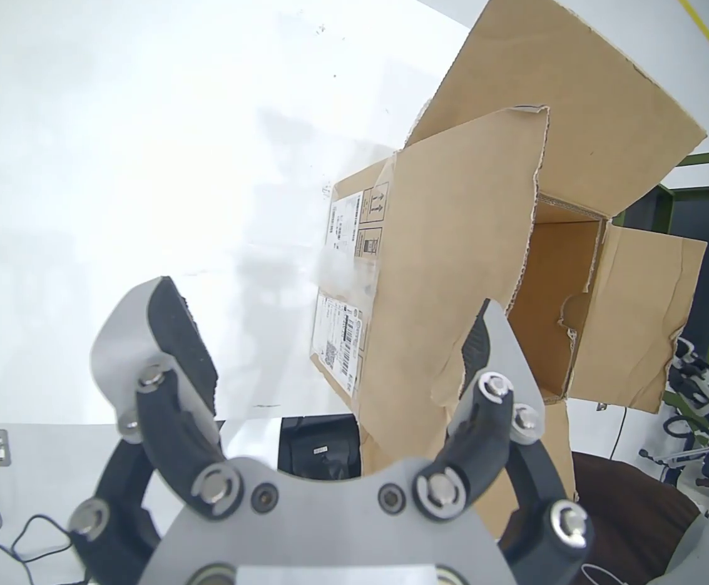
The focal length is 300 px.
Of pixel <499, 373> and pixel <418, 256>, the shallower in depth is pixel <499, 373>.
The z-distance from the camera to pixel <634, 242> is 34 cm.
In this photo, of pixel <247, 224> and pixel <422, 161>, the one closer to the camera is pixel <422, 161>.
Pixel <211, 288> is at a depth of 35 cm.
